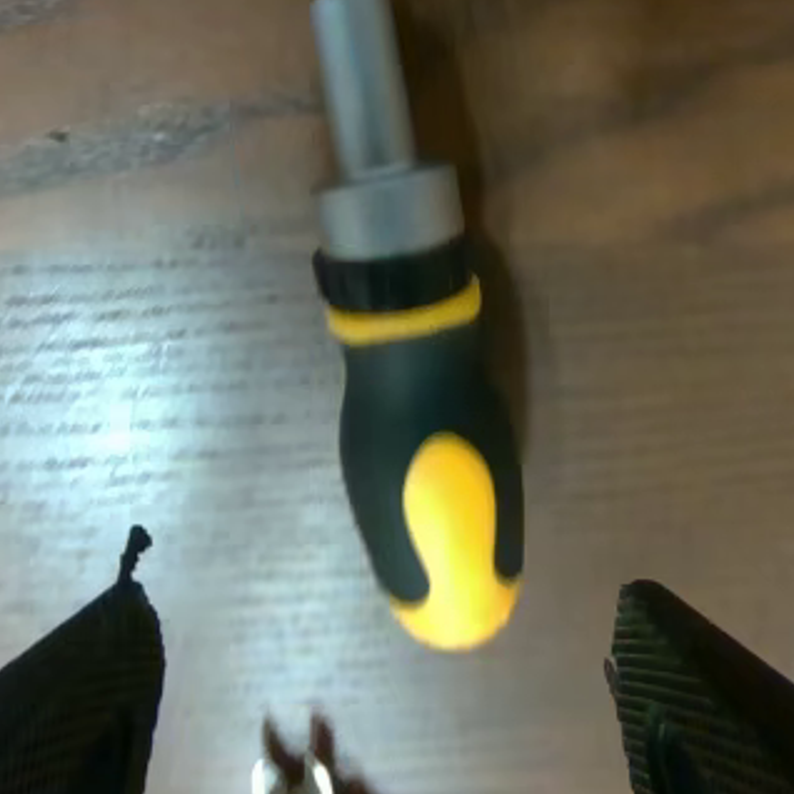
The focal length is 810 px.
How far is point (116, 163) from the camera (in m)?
0.131
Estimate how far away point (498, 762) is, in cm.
19.5
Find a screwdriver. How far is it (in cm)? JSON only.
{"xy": [430, 468], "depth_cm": 12.3}
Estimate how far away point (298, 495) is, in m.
0.160
